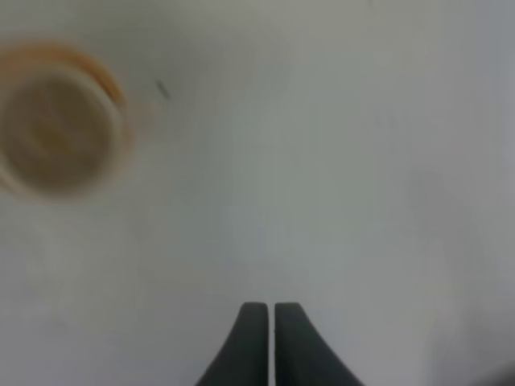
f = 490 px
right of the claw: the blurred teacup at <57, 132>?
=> Nope.
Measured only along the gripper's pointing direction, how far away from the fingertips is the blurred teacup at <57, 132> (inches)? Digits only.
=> 5.3
